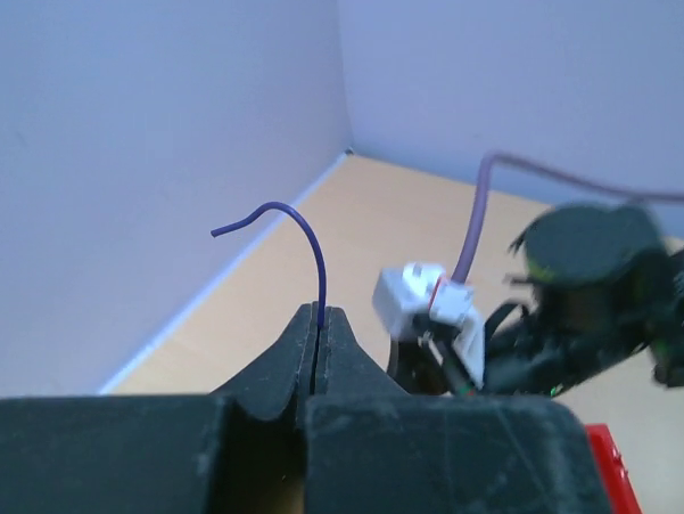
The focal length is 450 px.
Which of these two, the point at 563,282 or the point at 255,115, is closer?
the point at 563,282

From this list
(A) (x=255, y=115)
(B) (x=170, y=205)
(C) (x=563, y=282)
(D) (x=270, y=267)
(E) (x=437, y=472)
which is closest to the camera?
(E) (x=437, y=472)

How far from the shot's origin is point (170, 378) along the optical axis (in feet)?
1.94

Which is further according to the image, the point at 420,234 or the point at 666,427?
the point at 420,234

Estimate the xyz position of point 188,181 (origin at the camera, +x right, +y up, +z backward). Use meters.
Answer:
(-0.209, 0.102, -0.606)

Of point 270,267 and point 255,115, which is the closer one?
point 255,115

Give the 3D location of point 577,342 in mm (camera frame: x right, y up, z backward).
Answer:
(144, -52, -271)

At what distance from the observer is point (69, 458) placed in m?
0.03

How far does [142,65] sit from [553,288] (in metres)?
0.48

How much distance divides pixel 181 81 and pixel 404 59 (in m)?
0.38

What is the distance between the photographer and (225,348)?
2.022 ft

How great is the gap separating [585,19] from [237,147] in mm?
500

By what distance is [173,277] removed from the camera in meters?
0.64

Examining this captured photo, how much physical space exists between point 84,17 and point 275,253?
15.98 inches

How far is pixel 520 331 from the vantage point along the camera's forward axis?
292 mm

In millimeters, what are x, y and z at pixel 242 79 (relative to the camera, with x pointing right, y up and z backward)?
(-139, 250, -628)

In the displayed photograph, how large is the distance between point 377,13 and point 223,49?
0.919ft

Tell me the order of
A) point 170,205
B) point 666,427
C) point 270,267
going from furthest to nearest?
point 270,267, point 170,205, point 666,427

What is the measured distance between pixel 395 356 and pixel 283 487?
0.932ft

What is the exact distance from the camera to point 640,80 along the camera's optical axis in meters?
0.59

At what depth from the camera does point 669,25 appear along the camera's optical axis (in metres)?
0.54

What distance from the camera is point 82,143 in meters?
0.47

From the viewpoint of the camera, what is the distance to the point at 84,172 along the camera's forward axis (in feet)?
1.58
